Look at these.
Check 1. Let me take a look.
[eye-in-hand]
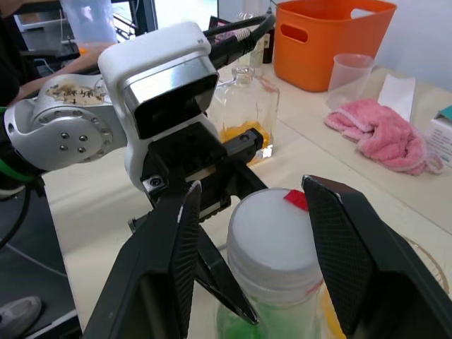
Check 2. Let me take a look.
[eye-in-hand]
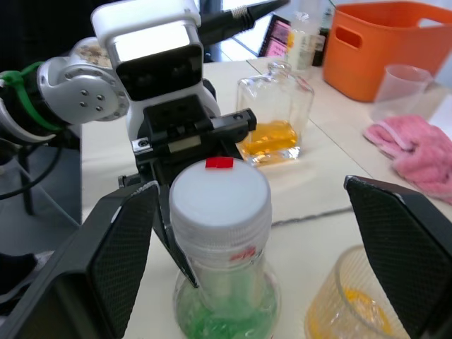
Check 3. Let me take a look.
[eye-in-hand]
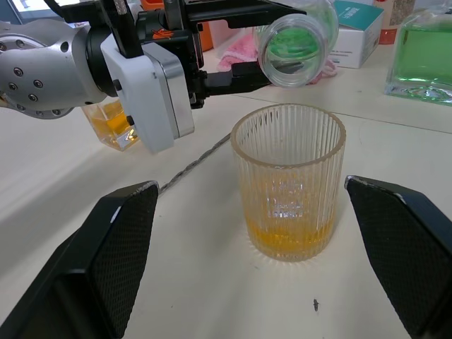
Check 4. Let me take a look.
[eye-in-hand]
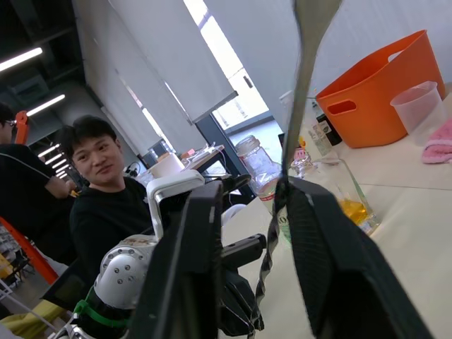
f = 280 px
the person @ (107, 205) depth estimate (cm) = 91.4
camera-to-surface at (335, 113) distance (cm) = 62.5
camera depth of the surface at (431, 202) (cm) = 36.2
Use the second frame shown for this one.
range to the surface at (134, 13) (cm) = 11.9
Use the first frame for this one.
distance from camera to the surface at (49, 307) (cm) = 94.0
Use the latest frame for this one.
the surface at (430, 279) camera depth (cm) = 27.5
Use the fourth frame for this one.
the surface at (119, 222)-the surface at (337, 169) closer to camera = surface at (337, 169)
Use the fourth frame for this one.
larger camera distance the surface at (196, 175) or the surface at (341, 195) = surface at (341, 195)
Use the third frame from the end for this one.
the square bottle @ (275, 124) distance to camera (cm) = 37.1
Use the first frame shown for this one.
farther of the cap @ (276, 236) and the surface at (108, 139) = surface at (108, 139)
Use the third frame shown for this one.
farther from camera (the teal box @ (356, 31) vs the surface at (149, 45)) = teal box @ (356, 31)
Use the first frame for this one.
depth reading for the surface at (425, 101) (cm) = 56.7
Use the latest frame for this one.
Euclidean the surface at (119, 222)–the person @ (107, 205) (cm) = 6.8
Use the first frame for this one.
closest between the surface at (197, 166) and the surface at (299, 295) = surface at (299, 295)
